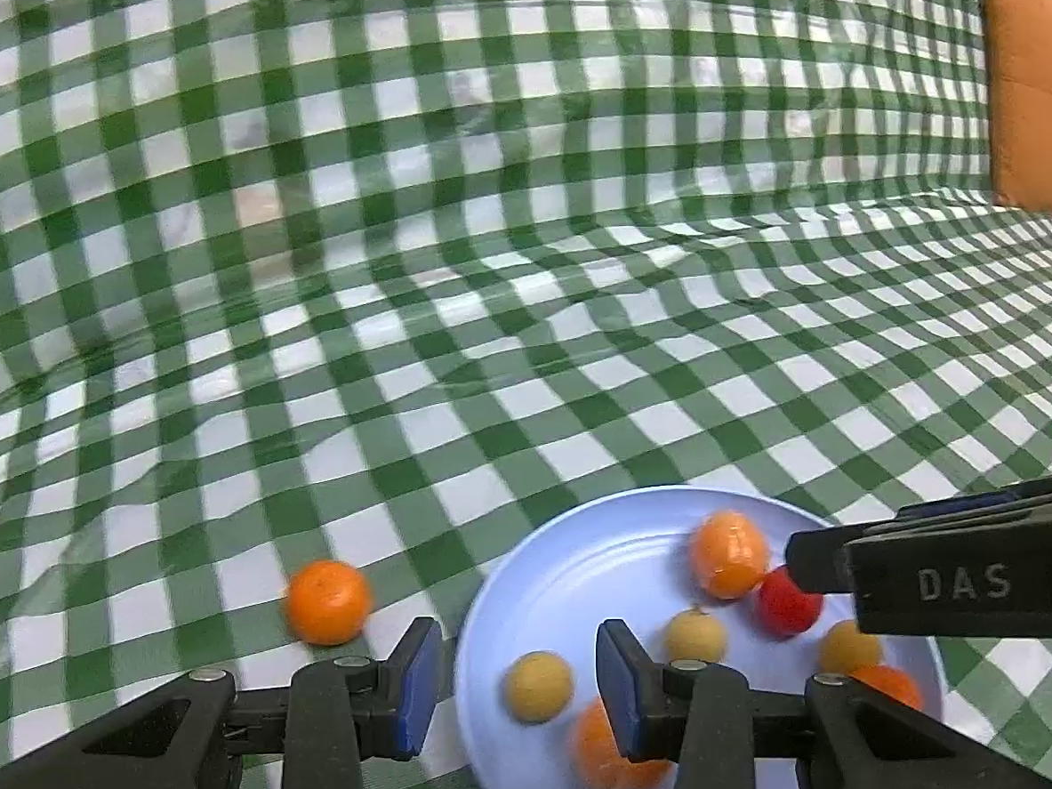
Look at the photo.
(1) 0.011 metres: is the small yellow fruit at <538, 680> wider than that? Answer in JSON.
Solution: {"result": true}
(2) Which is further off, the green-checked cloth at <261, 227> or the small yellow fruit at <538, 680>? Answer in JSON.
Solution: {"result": "green-checked cloth"}
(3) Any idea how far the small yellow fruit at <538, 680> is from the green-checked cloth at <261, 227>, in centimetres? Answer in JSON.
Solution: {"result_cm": 39.8}
